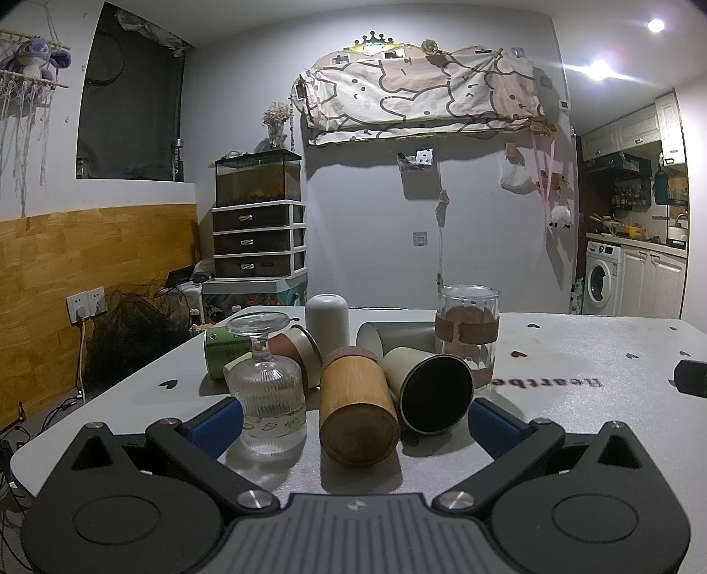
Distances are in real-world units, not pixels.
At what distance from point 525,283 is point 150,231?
1.534 meters

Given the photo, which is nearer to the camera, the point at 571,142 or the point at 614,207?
the point at 571,142

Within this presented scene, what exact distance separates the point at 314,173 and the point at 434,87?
61.2cm

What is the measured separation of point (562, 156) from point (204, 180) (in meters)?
1.584

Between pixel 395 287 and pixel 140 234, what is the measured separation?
1058 mm

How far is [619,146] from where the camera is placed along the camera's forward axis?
6.825 ft

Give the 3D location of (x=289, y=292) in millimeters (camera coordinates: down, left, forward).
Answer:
(17, 235, 1238)

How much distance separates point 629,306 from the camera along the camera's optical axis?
2027 mm

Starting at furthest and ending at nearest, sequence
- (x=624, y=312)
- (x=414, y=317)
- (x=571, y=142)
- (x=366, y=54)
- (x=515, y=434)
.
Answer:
(x=624, y=312) > (x=366, y=54) > (x=571, y=142) > (x=414, y=317) > (x=515, y=434)

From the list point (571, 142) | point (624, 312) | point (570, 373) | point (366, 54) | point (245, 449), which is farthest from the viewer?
point (624, 312)

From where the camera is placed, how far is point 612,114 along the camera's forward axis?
1947 mm

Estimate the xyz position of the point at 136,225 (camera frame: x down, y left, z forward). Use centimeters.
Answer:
(-25.9, 83.7, 111.7)

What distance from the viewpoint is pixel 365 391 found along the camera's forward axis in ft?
0.918

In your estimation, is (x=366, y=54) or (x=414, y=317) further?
(x=366, y=54)

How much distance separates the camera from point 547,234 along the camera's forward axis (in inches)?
47.62

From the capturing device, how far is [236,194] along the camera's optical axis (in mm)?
1267

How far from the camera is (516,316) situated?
69.2 cm

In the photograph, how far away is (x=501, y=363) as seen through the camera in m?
0.471

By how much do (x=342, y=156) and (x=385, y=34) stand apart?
61.2 centimetres

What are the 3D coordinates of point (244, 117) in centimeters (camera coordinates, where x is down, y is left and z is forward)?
(-78.7, 49.5, 136.8)

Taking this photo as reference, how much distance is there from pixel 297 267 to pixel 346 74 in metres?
0.855

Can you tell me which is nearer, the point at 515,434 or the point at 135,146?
the point at 515,434

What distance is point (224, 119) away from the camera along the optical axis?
1387 mm
